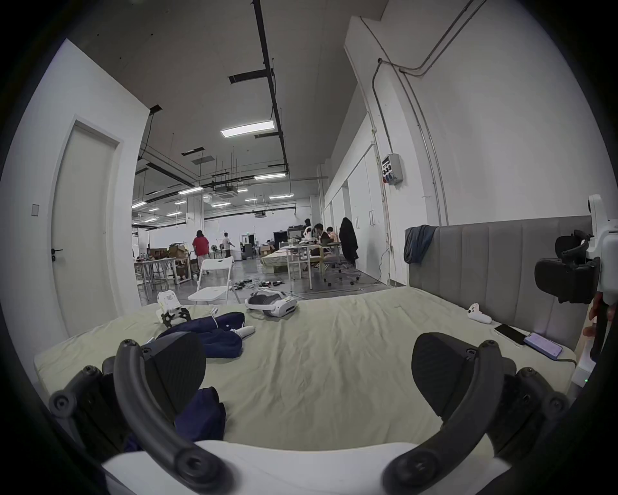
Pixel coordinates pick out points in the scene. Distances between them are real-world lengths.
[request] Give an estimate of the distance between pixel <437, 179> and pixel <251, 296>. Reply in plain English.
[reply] Best guess: 2.21 meters.
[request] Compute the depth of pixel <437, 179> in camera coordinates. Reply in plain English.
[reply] It's roughly 1.67 meters from the lens.
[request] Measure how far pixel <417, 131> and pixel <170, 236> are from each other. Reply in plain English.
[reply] Approximately 7.60 meters.
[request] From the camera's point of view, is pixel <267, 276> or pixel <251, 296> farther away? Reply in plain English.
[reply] I think pixel <267, 276>.
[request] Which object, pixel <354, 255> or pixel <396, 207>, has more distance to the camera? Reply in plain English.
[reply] Pixel <354, 255>.
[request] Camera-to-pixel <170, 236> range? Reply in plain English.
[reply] The camera is 5.56 meters from pixel <170, 236>.
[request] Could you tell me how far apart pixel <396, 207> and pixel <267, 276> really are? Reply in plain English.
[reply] About 3.46 meters.
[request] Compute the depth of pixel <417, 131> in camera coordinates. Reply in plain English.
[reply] 1.65 meters.
